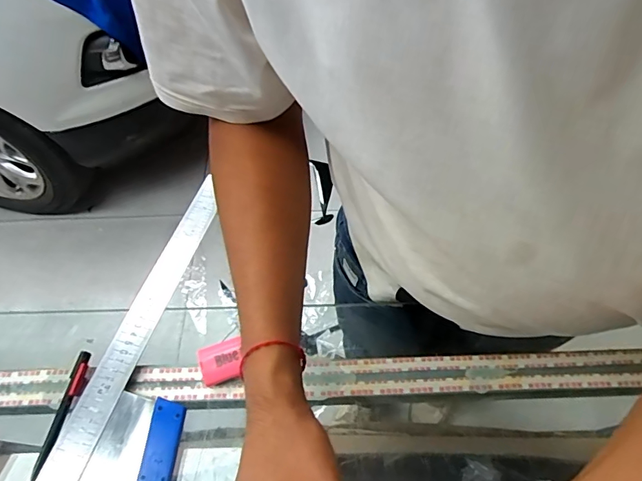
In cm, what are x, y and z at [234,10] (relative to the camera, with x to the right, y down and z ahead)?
(-4.9, -13.0, 25.1)

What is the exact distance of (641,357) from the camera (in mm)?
445

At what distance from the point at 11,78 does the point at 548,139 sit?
1481mm

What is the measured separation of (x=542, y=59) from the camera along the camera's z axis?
0.166 metres

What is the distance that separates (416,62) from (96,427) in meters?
0.431

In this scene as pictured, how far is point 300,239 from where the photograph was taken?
38.4 centimetres

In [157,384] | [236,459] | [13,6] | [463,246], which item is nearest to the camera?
[463,246]

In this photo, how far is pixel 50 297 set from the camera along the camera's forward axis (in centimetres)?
146.6

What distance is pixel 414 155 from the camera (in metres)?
0.239

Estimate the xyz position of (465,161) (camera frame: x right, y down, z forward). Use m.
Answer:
(0.075, -0.041, 0.226)

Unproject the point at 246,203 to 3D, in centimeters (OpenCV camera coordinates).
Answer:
(-6.0, -3.0, 35.5)

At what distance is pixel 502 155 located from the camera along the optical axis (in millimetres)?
208

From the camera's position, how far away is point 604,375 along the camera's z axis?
1.441 ft

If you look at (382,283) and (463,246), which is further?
(382,283)

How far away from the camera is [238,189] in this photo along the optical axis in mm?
361

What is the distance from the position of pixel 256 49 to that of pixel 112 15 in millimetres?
1025

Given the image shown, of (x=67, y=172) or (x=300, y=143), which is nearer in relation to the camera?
(x=300, y=143)

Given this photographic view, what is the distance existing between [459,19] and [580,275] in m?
0.162

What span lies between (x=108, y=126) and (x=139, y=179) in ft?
1.275

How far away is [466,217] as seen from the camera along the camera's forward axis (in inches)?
9.91

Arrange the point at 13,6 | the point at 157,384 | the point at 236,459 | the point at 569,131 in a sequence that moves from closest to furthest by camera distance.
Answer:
the point at 569,131 < the point at 236,459 < the point at 157,384 < the point at 13,6

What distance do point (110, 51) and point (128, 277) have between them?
2.460 ft
